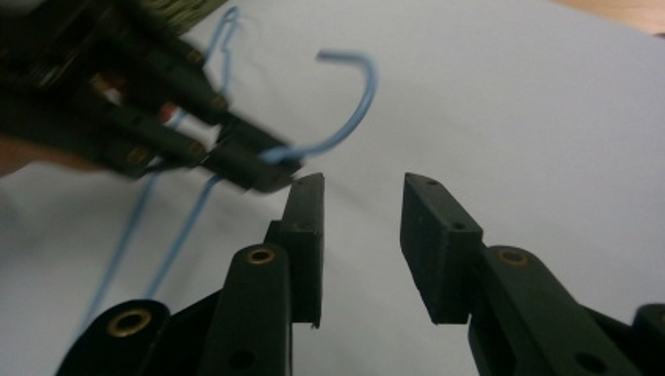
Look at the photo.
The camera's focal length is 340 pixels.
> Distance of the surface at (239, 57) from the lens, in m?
~0.301 metres.
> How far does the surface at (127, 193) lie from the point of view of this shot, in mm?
~253 millimetres.
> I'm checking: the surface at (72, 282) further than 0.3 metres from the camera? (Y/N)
N.
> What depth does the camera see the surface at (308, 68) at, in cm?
~28.3 centimetres.
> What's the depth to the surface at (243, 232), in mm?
~225 millimetres.
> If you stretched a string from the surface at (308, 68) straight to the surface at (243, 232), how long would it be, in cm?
~14.7 centimetres.
